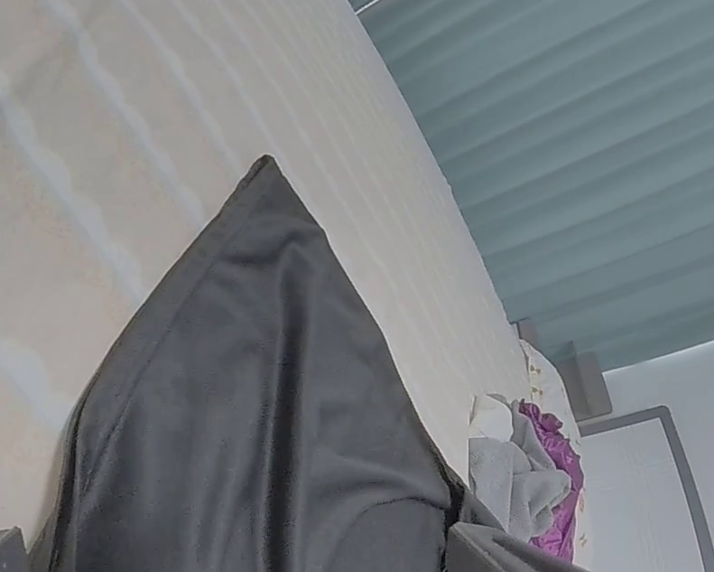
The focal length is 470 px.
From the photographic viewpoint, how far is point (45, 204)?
0.17 m

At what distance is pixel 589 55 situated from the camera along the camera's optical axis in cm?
140.6

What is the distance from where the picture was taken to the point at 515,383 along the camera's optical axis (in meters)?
1.22

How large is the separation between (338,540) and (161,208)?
23.8 cm

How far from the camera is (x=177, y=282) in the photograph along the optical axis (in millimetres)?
231

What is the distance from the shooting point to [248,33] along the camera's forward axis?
17.73 inches

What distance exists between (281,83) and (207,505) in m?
0.42

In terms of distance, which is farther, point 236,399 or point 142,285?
point 236,399

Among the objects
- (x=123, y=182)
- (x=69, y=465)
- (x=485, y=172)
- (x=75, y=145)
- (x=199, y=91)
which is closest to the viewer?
(x=69, y=465)

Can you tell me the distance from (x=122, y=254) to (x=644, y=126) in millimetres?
1755

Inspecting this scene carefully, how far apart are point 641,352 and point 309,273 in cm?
201.0

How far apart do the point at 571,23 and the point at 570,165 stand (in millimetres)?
464

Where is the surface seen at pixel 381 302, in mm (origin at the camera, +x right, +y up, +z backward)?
(26, -17, -504)

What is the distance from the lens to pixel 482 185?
1.69 m

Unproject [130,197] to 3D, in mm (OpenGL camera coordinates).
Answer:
(-116, 48, -223)

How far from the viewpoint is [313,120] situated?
20.40 inches

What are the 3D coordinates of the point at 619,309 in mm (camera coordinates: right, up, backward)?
(1056, -83, -1822)

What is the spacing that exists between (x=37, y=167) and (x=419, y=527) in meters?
0.42

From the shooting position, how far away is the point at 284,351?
298mm

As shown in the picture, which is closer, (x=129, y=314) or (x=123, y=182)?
(x=129, y=314)

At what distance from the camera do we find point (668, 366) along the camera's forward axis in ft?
5.94

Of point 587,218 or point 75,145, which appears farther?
point 587,218

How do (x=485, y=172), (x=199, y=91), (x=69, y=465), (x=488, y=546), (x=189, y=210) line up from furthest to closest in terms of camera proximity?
(x=485, y=172)
(x=199, y=91)
(x=189, y=210)
(x=69, y=465)
(x=488, y=546)
